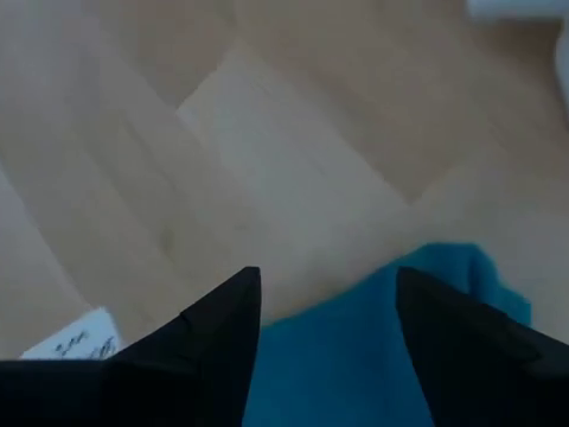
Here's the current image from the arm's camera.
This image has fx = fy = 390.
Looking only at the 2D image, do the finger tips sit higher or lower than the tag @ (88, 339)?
The finger tips are higher in the 2D image.

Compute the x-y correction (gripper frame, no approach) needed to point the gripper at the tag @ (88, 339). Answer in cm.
It's 10.1 centimetres left and 5.5 centimetres down.

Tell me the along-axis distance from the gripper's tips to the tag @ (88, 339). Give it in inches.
1.7 inches more.

